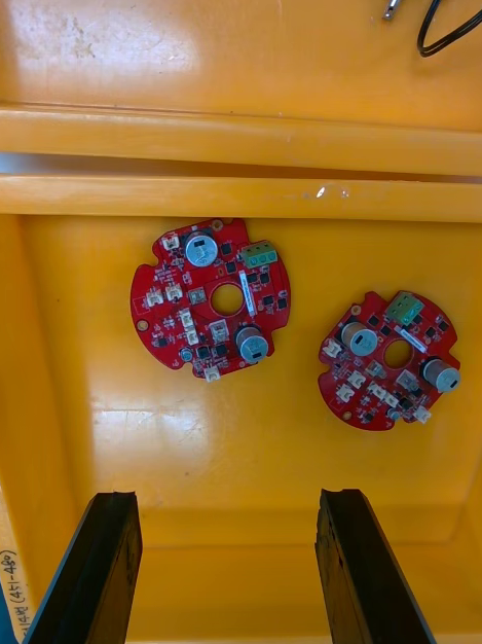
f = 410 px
Along the camera's viewing axis, the point at [178, 496] is 29.9 cm out.
The distance from the camera to the point at [204, 367] exceeds that to the point at [445, 133] by 9.1 cm.
From the look of it, the point at [320, 96] is 19.7 cm from the camera.
